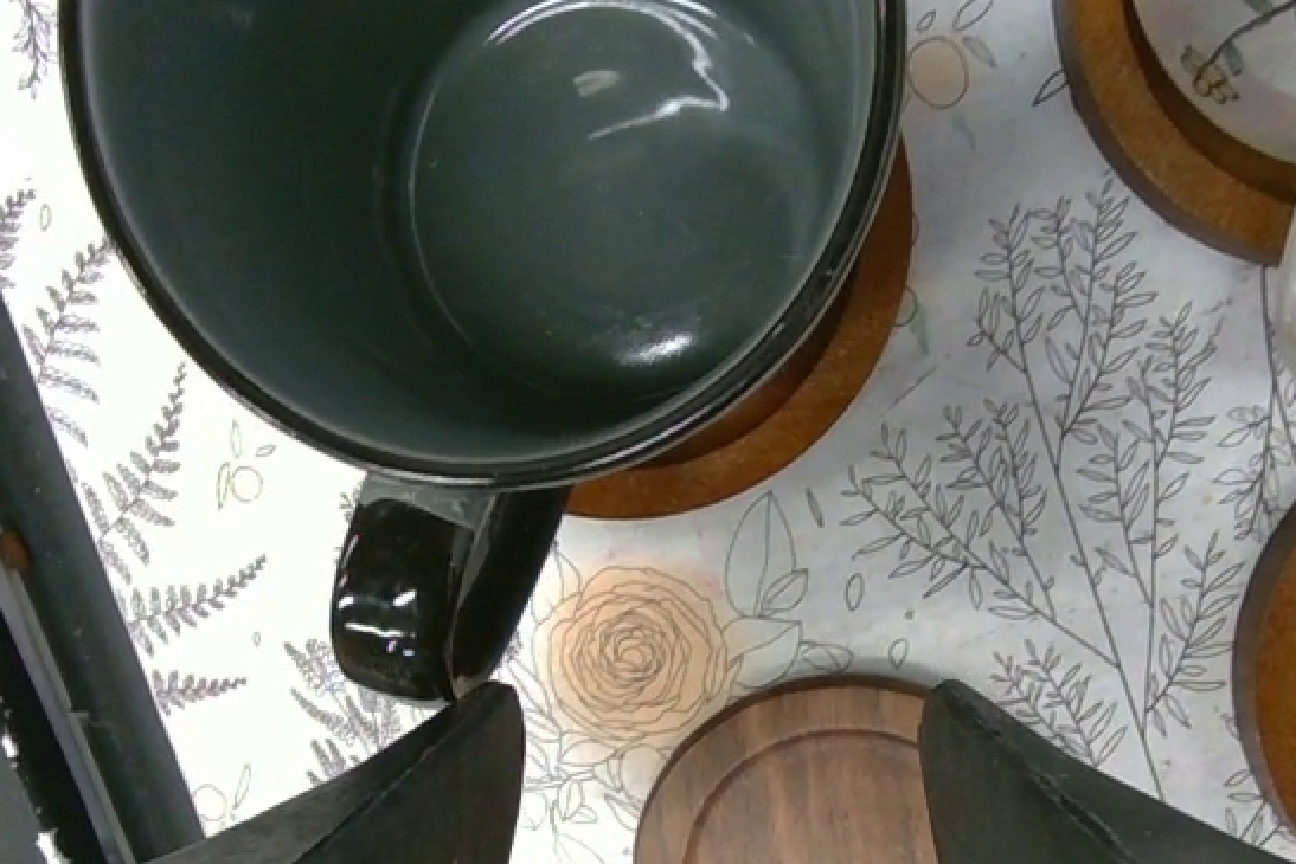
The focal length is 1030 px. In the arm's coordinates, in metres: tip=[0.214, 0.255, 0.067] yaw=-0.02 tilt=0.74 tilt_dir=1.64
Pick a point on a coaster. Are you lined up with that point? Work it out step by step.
Coaster: pixel (780, 855)
Spot straight below the gripper: (750, 625)
Gap right in the image ≈ 0.006 m
Gap up in the image ≈ -0.048 m
Image right, in the arm's axes = (cos(yaw), sin(yaw)) = (cos(-0.02), sin(-0.02)) = (1.000, -0.020)
Image up, in the arm's axes = (-sin(yaw), cos(yaw)) = (0.020, 1.000)
Move = gap right × image right + gap up × image up = 0.006 × (1.000, -0.020) + (-0.048) × (0.020, 1.000) = (0.005, -0.048) m
Goal = tip + move = (0.214, 0.255) + (0.005, -0.048) = (0.219, 0.207) m
Distance to move = √(0.005² + (-0.048)²) = 0.048 m
Lined up (within 0.02 m)? 0.048 ≥ 0.02, so no
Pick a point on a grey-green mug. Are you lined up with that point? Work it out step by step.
Grey-green mug: pixel (489, 216)
Spot straight below the gripper: (750, 625)
Gap right in the image ≈ -0.046 m
Gap up in the image ≈ 0.079 m
Image right, in the arm's axes = (cos(yaw), sin(yaw)) = (cos(-0.02), sin(-0.02)) = (1.000, -0.020)
Image up, in the arm's axes = (-sin(yaw), cos(yaw)) = (0.020, 1.000)
Move = gap right × image right + gap up × image up = -0.046 × (1.000, -0.020) + 0.079 × (0.020, 1.000) = (-0.044, 0.080) m
Goal = tip + move = (0.214, 0.255) + (-0.044, 0.080) = (0.170, 0.335) m
Distance to move = √((-0.044)² + 0.080²) = 0.091 m
Lined up (within 0.02 m)? 0.091 ≥ 0.02, so no
